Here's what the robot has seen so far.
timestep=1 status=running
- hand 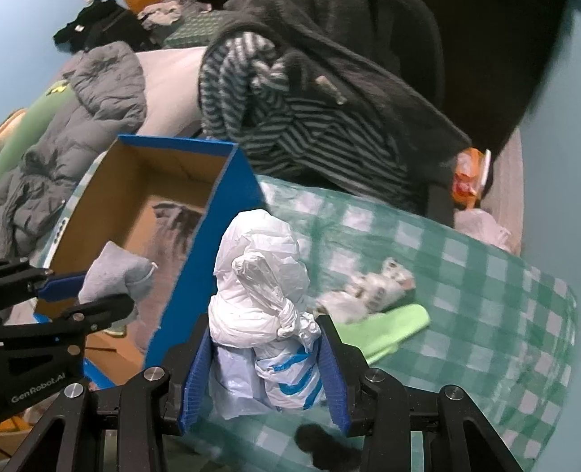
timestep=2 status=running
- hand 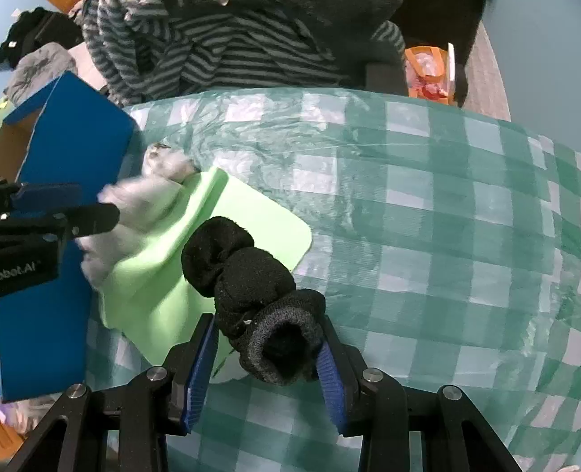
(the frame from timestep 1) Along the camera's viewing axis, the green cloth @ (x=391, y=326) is eleven inches out.
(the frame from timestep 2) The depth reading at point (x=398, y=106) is eight inches.
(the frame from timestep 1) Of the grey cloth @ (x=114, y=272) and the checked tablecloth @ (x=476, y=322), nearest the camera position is the grey cloth.
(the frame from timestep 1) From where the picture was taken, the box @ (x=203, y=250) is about eleven inches away.
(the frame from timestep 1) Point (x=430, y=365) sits eleven inches from the camera.
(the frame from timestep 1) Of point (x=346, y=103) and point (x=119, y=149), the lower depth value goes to point (x=119, y=149).
